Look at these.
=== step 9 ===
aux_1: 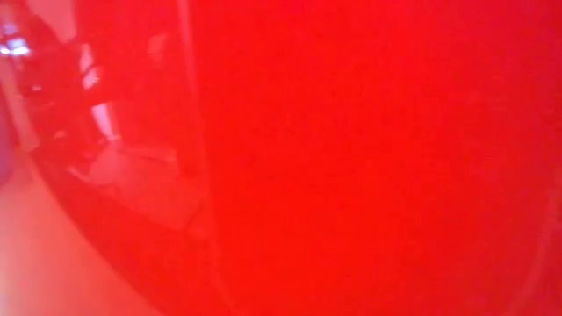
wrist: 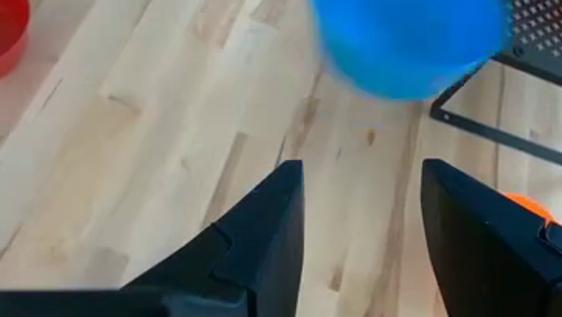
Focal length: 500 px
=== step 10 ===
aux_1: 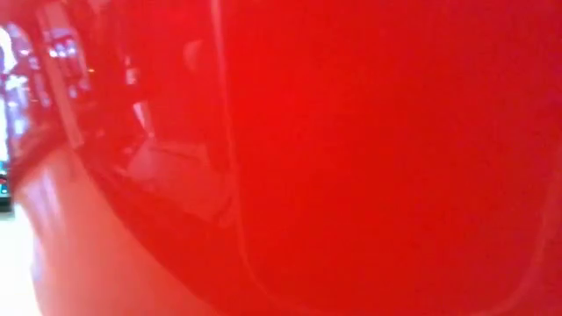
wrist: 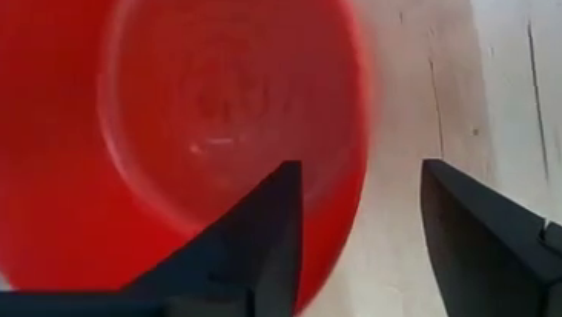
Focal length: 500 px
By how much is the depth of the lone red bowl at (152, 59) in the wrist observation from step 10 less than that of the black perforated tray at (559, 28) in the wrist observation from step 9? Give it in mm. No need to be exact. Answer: 305 millimetres
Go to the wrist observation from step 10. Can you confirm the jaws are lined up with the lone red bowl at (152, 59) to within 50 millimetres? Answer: nope
